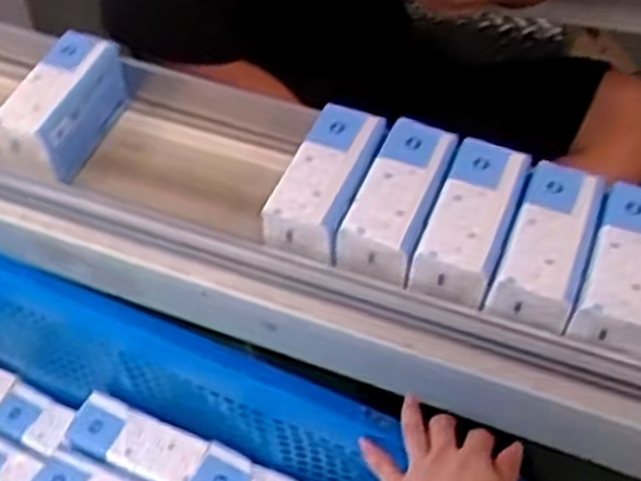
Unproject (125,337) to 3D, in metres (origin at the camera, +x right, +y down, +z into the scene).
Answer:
(-0.182, 0.091, 0.830)

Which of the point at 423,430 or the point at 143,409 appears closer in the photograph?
the point at 423,430

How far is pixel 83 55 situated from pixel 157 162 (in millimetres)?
131

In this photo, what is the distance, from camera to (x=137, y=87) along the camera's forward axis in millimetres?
944

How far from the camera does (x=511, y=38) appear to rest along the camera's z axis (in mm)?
1784

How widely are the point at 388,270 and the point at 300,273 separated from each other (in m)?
0.082

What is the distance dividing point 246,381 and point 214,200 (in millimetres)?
204

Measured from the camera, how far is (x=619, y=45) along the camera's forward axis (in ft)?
5.999

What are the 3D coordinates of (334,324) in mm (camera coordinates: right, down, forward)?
(12, 76, 816)

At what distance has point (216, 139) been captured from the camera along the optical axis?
95.7cm

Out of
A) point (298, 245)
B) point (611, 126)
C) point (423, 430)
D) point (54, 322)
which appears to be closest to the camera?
point (423, 430)

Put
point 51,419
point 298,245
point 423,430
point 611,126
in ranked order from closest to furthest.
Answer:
point 423,430, point 298,245, point 51,419, point 611,126

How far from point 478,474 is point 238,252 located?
28.6 centimetres

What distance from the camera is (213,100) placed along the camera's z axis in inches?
36.46

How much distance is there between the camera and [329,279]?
0.784 m

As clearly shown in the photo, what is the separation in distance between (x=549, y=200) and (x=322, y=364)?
0.263 m

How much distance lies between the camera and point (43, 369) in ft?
3.293

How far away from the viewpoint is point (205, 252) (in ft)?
2.674

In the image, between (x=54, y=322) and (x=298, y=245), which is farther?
(x=54, y=322)

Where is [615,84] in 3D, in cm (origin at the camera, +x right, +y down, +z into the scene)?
(36.9, -19.5, 113.9)

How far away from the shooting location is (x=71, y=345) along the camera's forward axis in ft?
2.954

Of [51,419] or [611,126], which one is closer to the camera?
[51,419]

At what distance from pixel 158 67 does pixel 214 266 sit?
23.6cm
